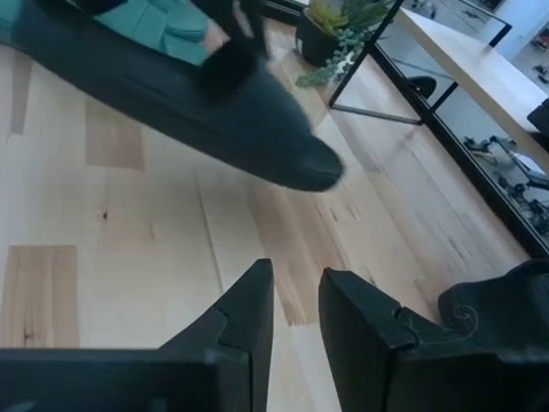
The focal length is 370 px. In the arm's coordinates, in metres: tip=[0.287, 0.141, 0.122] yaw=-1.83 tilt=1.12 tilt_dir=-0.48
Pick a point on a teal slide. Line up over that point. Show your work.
Teal slide: pixel (163, 23)
Where the gripper would land: (173, 396)
Offset right in the picture ≈ -0.073 m
Offset up in the picture ≈ 0.331 m
Picture right, in the arm's axes = (cos(yaw), sin(yaw)) = (cos(-1.83), sin(-1.83)) = (-0.256, -0.967)
Picture up, in the arm's axes = (-sin(yaw), cos(yaw)) = (0.967, -0.256)
Move = offset right × picture right + offset up × picture up = -0.073 × (-0.256, -0.967) + 0.331 × (0.967, -0.256) = (0.339, -0.014) m
Goal = tip + move = (0.287, 0.141) + (0.339, -0.014) = (0.626, 0.127) m
Distance to move = √(0.339² + (-0.014)²) = 0.339 m
Lined up already (within 0.02 m)? 0.339 ≥ 0.02, so no
